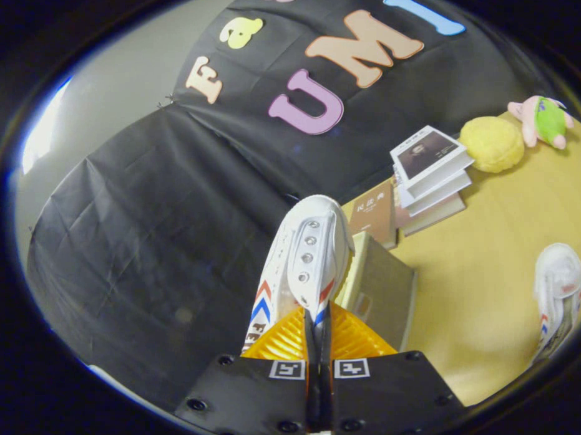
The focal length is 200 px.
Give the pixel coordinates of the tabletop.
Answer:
[495,292]

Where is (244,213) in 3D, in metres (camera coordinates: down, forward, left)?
(-0.026, 1.060, 0.244)

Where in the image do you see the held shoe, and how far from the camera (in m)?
(308,257), 0.134 m

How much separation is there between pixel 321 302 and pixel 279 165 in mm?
1120

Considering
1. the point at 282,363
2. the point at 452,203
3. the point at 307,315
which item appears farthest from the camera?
the point at 452,203

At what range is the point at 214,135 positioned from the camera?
119.1 centimetres

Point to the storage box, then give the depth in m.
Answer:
[380, 292], 0.248 m

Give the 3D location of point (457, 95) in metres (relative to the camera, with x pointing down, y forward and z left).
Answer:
(-0.539, 0.414, -0.578)

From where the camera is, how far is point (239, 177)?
1123 millimetres

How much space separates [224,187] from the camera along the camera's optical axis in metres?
1.083

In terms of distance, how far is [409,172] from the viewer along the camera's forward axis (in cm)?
40.5

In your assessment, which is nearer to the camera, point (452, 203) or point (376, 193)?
point (452, 203)

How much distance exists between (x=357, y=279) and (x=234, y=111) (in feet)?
4.040

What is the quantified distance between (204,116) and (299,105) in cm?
73.8

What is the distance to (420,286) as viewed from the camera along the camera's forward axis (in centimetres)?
29.4

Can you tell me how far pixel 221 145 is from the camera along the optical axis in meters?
1.158

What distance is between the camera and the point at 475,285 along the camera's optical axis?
7.97 inches

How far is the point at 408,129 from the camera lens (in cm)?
67.5

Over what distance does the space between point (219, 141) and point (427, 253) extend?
1.291m

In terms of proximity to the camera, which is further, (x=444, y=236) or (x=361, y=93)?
(x=361, y=93)
